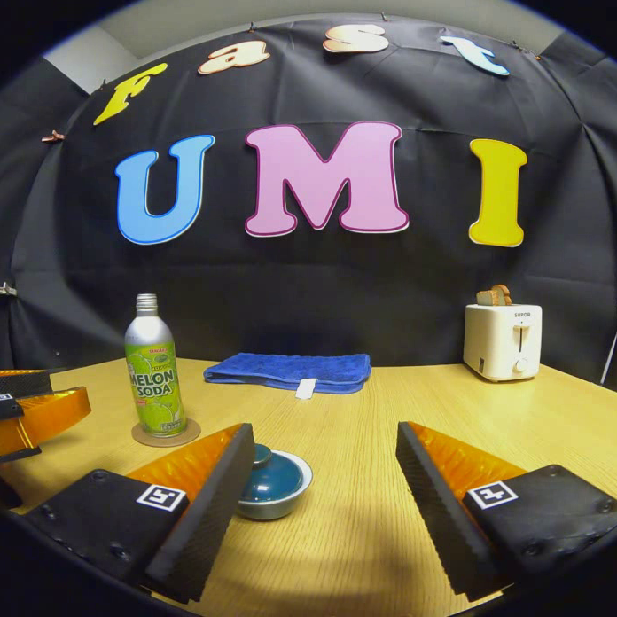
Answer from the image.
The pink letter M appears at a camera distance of 577 millimeters.
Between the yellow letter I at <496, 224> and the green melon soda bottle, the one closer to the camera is the green melon soda bottle.
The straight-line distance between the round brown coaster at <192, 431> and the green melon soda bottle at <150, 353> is 142 millimeters.
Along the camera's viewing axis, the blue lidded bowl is 159 millimeters out.
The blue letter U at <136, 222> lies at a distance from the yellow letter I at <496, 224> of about 950 millimeters.
